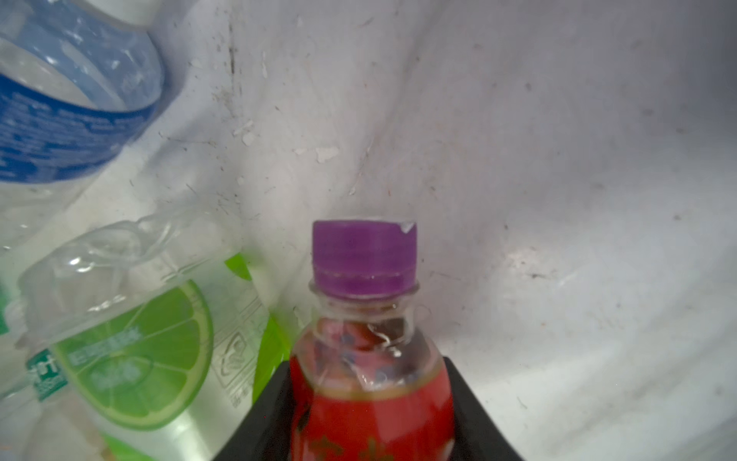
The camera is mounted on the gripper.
Query: What depth would a depth sensor at the camera report for point [415, 189] (metres)?
Result: Approximately 0.10m.
Query: Determine whether point [536, 346] is positioned at a distance of less than 0.2m from the camera.
Result: Yes.
Query: I want to know how far point [632, 433] is from the camera. (Unit: metres)
Result: Approximately 0.10m.
